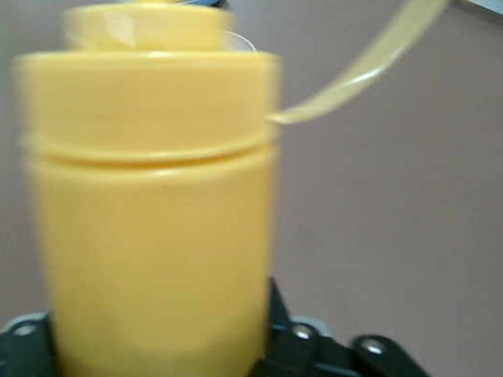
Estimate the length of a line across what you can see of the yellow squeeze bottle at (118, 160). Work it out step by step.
Actual size ≈ 22.2 cm
Edge pixels: (26, 160), (274, 160)
Apparent size = 274 - 26 = 248 px
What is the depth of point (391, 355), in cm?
9.8
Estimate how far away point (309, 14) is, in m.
0.551
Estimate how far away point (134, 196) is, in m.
0.092
